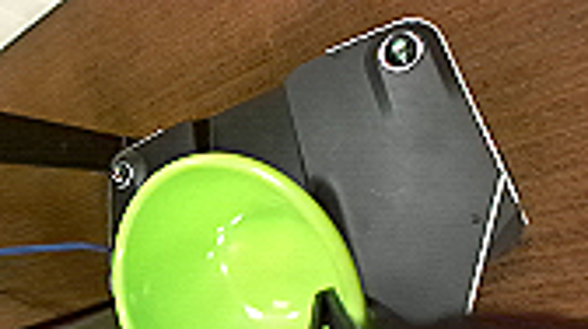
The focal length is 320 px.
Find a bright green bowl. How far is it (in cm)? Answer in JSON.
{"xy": [232, 250], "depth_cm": 17.0}
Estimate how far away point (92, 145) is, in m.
0.778
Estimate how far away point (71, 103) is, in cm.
101.6
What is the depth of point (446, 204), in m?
0.374
